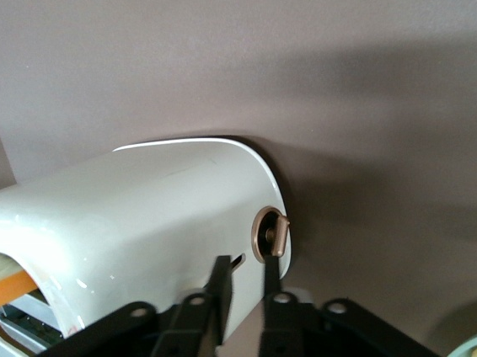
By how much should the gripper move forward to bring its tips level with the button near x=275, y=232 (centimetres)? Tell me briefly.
7.8 cm along the approach axis.
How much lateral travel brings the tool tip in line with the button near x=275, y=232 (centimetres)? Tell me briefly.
It comes to 1.3 cm right.
